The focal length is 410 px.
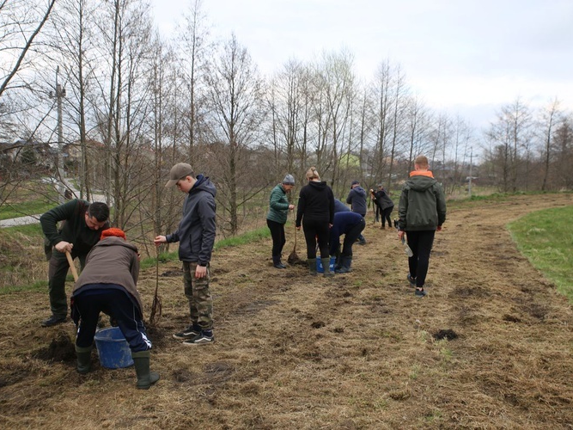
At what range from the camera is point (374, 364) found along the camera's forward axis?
387 cm

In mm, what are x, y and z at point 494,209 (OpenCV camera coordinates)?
(11314, -303, 22213)

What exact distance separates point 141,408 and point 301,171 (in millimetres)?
18411

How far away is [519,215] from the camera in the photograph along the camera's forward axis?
18.5 m

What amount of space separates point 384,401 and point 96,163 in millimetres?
10087

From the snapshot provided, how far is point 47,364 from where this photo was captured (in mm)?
3947

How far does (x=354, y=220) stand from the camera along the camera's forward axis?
25.0 feet

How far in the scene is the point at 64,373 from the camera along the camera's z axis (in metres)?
3.77

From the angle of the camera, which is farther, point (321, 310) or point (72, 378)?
point (321, 310)

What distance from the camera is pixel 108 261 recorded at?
3.56m

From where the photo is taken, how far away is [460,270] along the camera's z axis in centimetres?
792

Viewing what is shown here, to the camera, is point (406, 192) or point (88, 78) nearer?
point (406, 192)

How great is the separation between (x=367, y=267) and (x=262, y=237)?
4.33 meters

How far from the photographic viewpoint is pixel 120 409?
320cm

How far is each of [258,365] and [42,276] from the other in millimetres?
8653

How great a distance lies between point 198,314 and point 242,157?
1372 cm

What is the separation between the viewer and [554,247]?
10.4m

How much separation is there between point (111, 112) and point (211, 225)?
26.7 feet

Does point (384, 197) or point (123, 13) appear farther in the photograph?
point (384, 197)

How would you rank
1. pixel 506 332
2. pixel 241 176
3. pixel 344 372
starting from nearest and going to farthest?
pixel 344 372, pixel 506 332, pixel 241 176

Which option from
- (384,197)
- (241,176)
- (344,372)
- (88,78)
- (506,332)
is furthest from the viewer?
(241,176)

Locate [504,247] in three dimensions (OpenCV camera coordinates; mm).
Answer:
(5703, 842, 10660)

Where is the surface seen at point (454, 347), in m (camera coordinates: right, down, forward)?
(1.75, 1.38, 4.27)
